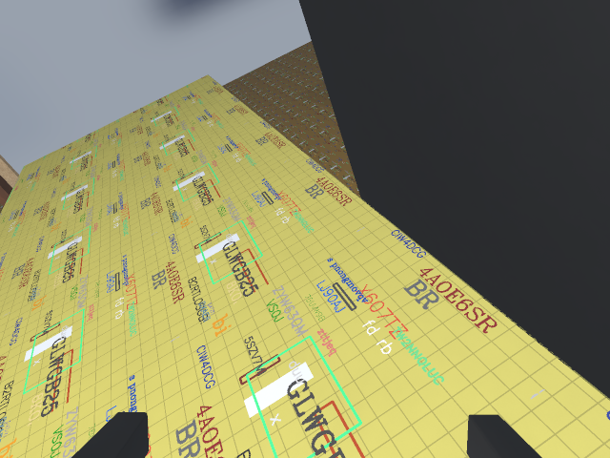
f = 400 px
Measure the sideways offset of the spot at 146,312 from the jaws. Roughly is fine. Seen from the wrist camera, the spot at 146,312 is offset from the fingertips by 0.18 m to the left.
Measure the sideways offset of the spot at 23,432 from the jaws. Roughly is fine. Seen from the wrist camera, the spot at 23,432 is offset from the fingertips by 0.27 m to the left.
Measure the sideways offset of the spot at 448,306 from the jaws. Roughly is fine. Seen from the wrist camera, the spot at 448,306 is offset from the fingertips by 0.11 m to the right.
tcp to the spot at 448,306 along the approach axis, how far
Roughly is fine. The along-axis distance from the fingertips to the spot at 448,306 works out to 0.21 m.
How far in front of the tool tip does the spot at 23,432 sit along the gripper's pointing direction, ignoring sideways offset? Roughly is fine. Looking down the gripper's axis, the fingertips are behind the spot at 23,432 by 0.25 m.
